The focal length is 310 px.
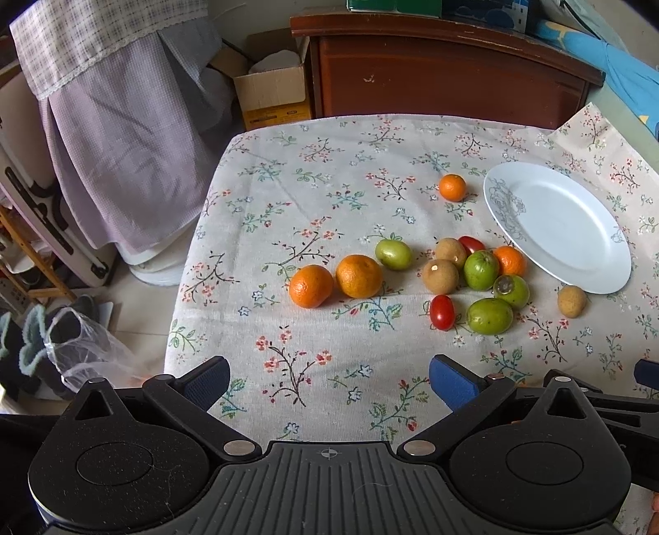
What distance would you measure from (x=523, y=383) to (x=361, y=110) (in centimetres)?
38.7

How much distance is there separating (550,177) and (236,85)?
0.516 m

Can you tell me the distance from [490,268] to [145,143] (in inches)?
20.83

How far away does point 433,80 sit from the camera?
1.112 feet

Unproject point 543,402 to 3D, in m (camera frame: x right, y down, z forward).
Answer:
(0.062, 0.035, 0.070)

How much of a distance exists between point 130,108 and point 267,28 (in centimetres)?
43.1

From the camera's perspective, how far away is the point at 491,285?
0.219 m

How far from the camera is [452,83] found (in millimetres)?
339

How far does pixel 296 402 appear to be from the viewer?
0.189 meters

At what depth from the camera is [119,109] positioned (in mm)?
344

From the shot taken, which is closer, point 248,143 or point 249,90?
point 248,143

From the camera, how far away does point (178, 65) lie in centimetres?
35.3

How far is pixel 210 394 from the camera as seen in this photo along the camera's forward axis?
4.47 inches

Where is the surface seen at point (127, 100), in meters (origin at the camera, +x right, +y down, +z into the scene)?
(-0.322, -0.293, 0.342)

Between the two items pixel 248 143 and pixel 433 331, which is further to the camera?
pixel 248 143

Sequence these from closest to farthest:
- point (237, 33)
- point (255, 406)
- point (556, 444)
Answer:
point (556, 444)
point (255, 406)
point (237, 33)

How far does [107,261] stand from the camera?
67.6 cm

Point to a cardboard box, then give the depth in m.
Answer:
[271,95], 0.461 m
